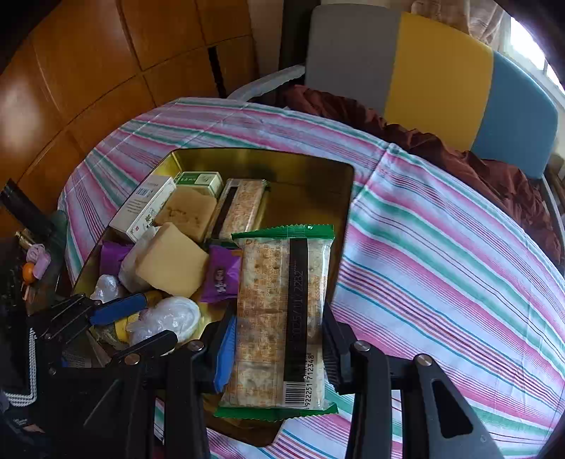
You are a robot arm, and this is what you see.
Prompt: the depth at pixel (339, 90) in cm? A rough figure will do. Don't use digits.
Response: seventy centimetres

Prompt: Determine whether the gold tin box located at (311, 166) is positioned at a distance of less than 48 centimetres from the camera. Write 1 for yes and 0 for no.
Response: 1

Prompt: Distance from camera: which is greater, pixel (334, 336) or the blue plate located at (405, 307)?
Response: blue plate not found

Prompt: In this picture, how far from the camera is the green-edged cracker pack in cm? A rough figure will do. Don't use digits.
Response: ten centimetres

